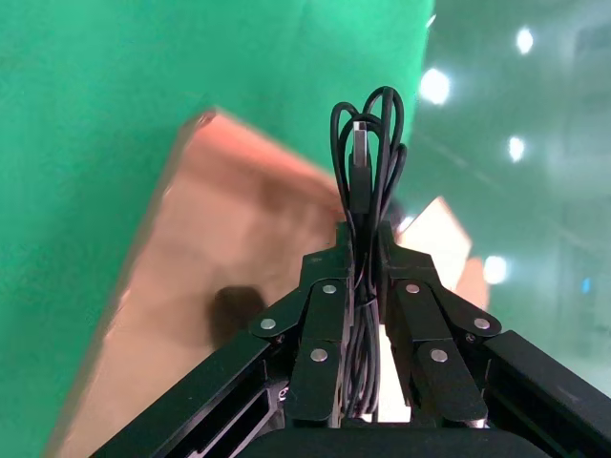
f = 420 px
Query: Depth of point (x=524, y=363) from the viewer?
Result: 8.5 centimeters
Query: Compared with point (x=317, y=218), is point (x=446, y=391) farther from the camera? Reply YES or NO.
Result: NO
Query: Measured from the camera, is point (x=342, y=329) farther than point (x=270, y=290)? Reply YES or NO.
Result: NO
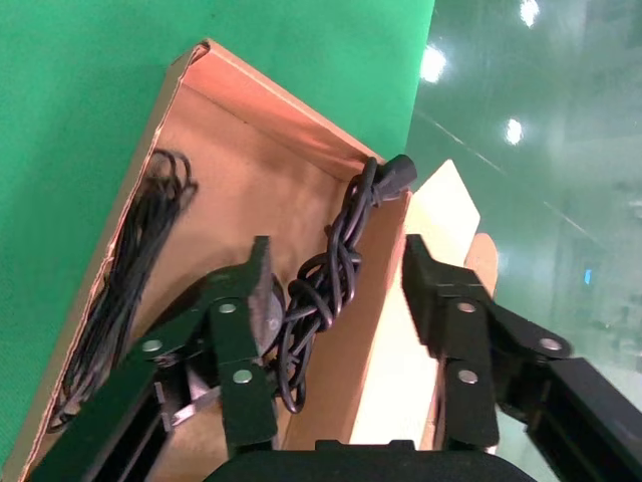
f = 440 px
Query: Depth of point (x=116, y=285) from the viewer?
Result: 23.6 centimeters
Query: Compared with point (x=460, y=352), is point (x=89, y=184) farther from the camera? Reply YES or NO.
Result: YES
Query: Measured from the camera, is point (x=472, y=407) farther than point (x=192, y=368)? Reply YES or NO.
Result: NO
